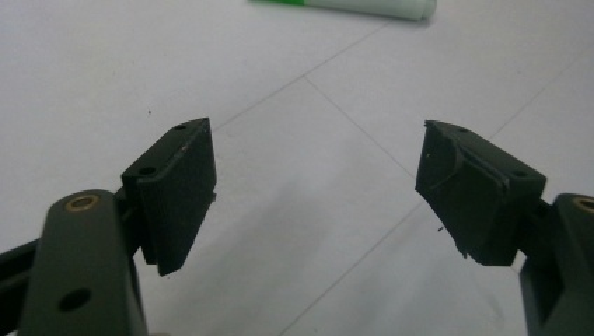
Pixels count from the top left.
How far apart are the spot at pixel (220, 179) and the spot at pixel (278, 25) in real space, point to point?
10.8 cm.
Is it the spot at pixel (554, 191) or the spot at pixel (95, 200) that's closer to the camera?
The spot at pixel (95, 200).
Out of the spot at pixel (278, 25) and the spot at pixel (163, 291), which is closer in?
The spot at pixel (163, 291).
